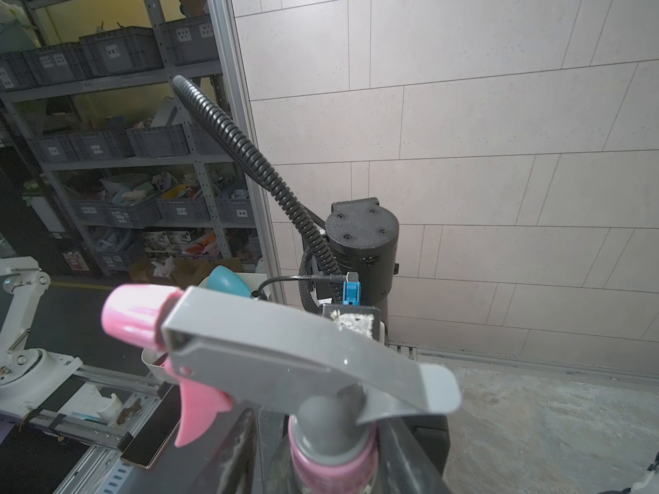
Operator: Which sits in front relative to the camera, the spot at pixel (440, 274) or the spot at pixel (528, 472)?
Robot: The spot at pixel (528, 472).
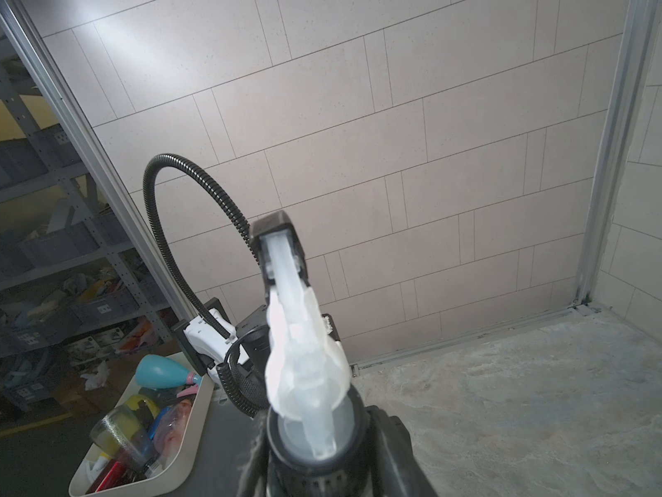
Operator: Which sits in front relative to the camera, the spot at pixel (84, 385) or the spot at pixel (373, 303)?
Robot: The spot at pixel (373, 303).
